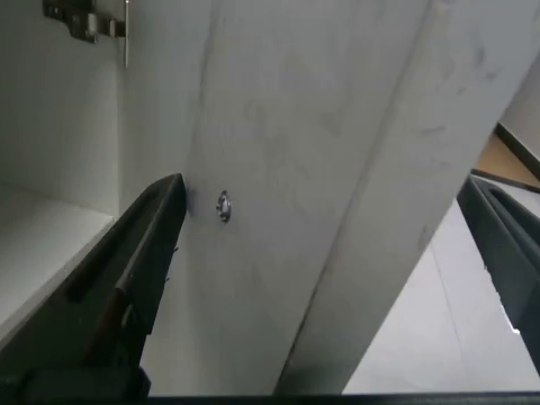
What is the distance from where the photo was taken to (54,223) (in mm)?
468

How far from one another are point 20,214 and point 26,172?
0.174ft

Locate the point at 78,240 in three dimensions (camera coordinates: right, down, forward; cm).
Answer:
(-22.9, 4.5, 45.7)

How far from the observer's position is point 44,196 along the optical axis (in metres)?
0.495

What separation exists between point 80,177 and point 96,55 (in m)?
0.155

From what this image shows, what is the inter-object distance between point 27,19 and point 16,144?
0.495ft

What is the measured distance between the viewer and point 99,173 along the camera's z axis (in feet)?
1.531

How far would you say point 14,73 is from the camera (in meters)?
0.411

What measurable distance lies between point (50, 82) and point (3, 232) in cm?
17.7

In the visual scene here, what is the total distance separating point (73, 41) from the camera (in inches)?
15.10

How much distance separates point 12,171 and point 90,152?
0.112 m

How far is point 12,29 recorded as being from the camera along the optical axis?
0.385m

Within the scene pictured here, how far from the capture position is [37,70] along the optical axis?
40.5 cm

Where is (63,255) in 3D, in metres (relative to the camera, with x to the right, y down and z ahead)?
(-0.233, 0.061, 0.434)

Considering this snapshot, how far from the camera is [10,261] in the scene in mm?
410

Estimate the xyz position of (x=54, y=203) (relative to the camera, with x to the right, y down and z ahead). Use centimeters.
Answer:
(-27.6, 0.1, 49.3)

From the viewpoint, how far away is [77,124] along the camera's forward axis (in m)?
0.434
